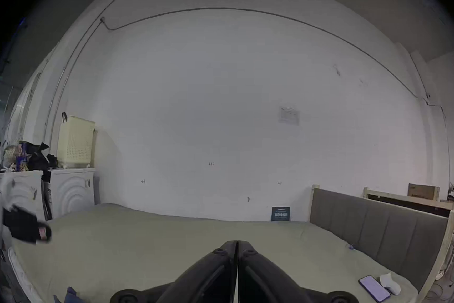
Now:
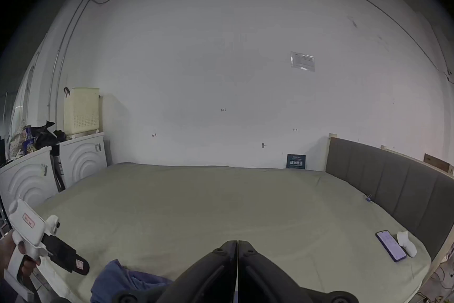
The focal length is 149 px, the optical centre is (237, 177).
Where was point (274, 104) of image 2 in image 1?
[260, 159]
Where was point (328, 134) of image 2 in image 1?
[311, 185]
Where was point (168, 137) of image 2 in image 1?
[156, 185]
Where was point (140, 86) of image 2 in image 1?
[134, 129]
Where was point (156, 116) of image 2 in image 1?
[147, 162]
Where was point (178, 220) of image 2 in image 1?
[165, 275]
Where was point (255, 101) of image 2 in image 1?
[241, 156]
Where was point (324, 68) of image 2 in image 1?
[308, 120]
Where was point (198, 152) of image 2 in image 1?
[185, 203]
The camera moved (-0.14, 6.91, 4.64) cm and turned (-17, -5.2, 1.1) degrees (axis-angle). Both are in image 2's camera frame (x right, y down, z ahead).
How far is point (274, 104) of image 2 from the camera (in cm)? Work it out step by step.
Match in image 1: (260, 159)
Lens distortion: too large to triangulate
Estimated depth ≈ 110.9 cm
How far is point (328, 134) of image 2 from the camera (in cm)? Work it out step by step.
Match in image 1: (311, 185)
Lens distortion: too large to triangulate
Estimated depth ≈ 116.7 cm
